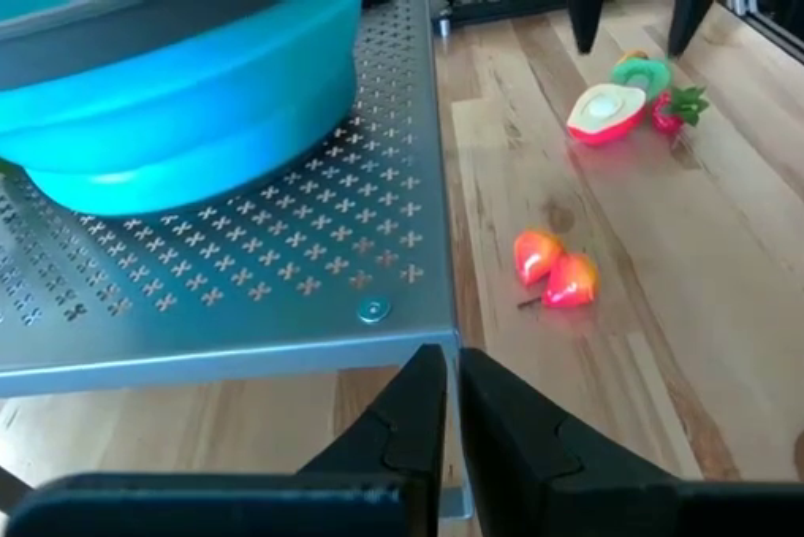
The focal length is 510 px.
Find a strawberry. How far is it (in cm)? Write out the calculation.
Location: (678, 105)
Endpoints: (680, 89), (680, 129)
Apparent span = 129 - 89 = 40 px
True span ~ 3.1 cm
Depth = focal length * true span / apparent span = 510 * 3.1 / 40 = 39.5 cm
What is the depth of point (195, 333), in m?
0.151
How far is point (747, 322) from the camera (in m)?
0.281
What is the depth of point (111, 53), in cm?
12.7
